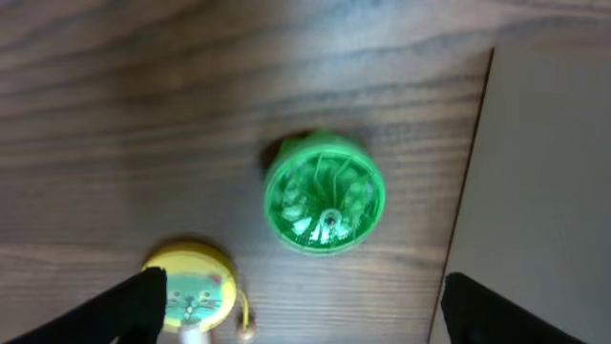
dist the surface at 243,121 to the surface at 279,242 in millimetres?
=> 67
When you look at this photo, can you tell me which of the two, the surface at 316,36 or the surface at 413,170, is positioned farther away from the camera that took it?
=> surface at 413,170
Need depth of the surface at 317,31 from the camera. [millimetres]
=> 124
